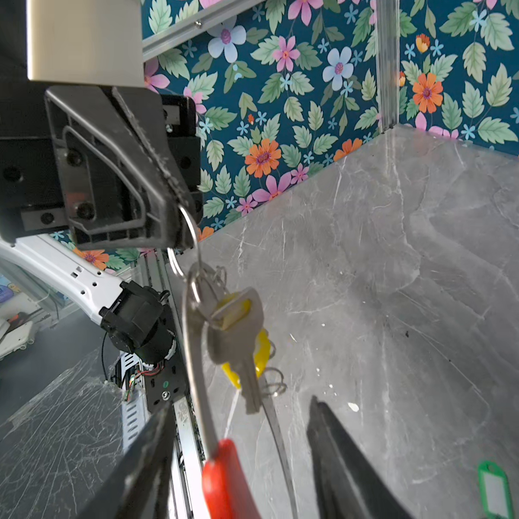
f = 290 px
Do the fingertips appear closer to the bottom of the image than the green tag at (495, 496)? nope
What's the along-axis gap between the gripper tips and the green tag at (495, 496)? 8.4 centimeters
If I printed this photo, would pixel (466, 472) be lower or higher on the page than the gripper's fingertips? lower
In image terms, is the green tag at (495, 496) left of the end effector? nope
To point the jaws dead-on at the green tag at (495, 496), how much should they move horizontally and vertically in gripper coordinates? right 24.4 centimeters, down 23.4 centimeters
